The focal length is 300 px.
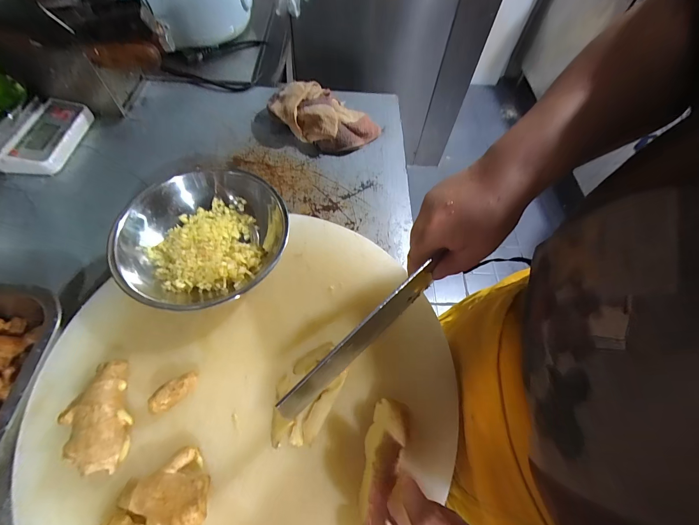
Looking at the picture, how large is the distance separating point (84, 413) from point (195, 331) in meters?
0.11

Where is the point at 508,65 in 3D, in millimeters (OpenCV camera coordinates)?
(1110, -1378, 2118)

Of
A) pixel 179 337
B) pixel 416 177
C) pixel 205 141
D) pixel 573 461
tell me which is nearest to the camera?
pixel 573 461

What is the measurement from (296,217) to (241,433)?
0.855ft

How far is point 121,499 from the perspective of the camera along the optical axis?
0.815 ft

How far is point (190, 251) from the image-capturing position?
1.152 ft

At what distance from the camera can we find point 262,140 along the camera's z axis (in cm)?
56.1

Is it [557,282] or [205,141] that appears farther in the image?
[205,141]

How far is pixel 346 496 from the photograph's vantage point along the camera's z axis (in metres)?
0.27

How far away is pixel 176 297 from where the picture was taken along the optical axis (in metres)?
0.34

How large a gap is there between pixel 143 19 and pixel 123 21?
0.119ft

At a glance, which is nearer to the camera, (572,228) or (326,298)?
(572,228)

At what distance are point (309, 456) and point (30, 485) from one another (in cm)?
24.2

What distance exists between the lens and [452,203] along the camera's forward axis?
0.777 feet

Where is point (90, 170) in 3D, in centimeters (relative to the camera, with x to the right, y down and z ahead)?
(-42.8, -15.1, 50.0)

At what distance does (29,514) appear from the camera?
0.835ft

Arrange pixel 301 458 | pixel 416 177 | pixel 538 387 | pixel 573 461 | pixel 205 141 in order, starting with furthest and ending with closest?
pixel 416 177 → pixel 205 141 → pixel 301 458 → pixel 538 387 → pixel 573 461

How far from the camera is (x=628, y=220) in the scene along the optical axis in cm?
17.1

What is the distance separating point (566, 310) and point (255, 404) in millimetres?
279

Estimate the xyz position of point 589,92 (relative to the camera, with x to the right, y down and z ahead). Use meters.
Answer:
(0.180, -0.128, 0.228)

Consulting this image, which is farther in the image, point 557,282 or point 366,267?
point 366,267

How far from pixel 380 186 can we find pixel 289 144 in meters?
0.19

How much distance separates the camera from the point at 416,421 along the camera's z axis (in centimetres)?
30.8
